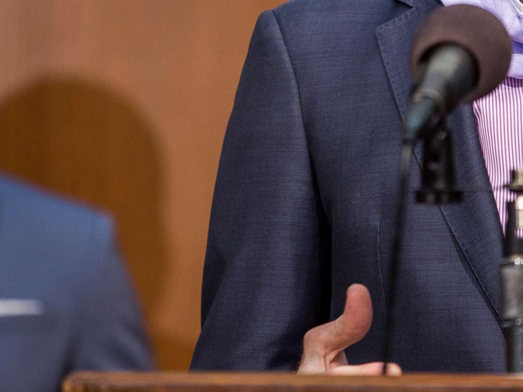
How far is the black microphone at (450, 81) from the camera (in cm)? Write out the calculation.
Opposite edges: (490, 13), (404, 141)
Actual size parallel to the image plane: about 10.8 cm
Size in the image = sqrt((490 - 404)^2 + (141 - 13)^2) = 154 px
Focal length: about 7550 px
Distance from the camera = focal length * actual size / size in the image = 7550 * 10.8 / 154 = 529.5 cm
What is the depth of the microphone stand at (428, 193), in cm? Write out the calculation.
Opposite edges: (408, 140), (383, 372)
Actual size parallel to the image plane: about 16.5 cm
Size in the image = sqrt((408 - 383)^2 + (372 - 140)^2) = 233 px
Distance from the camera = focal length * actual size / size in the image = 7550 * 16.5 / 233 = 534.7 cm
